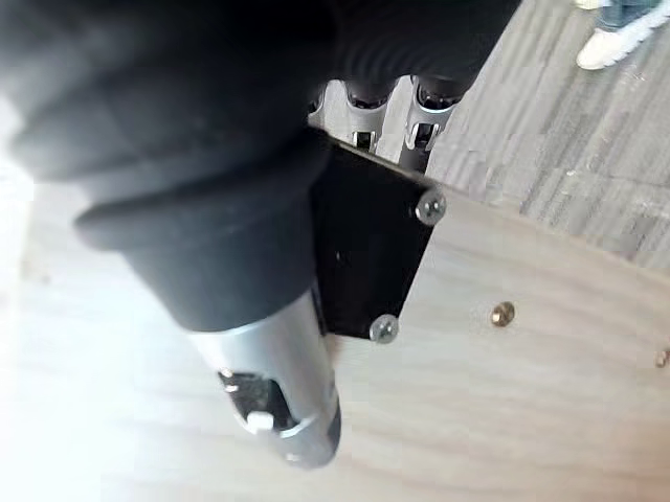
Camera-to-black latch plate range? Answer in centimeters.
8.7
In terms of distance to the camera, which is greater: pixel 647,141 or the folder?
no folder in this image
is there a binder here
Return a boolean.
false
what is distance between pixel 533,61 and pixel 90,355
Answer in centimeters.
125.0
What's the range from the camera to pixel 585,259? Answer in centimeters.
12.0
